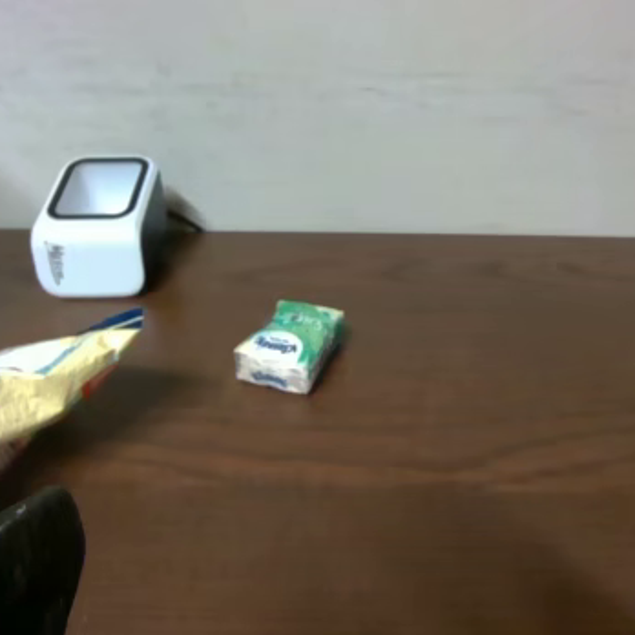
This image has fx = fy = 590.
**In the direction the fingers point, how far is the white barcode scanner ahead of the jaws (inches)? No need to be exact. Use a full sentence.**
Only counting the approach direction, the white barcode scanner is forward of the fingertip plane by 15 inches.

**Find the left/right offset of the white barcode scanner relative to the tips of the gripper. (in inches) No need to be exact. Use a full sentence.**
In the left-right direction, the white barcode scanner is displaced from the claw by 9 inches to the left.

